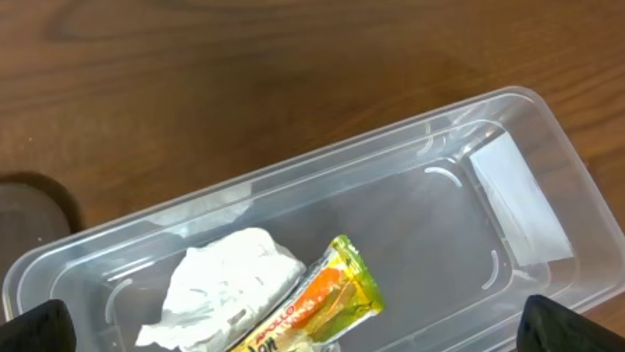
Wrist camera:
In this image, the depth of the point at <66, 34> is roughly 35.5 cm.
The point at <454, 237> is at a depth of 35.4 cm.
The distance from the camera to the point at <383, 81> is 38.6 cm.
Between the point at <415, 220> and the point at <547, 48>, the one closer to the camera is the point at <415, 220>.
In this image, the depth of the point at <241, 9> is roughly 38.6 cm.
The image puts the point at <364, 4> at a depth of 40.6 cm.
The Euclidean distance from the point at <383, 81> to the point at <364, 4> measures 7.7 cm.
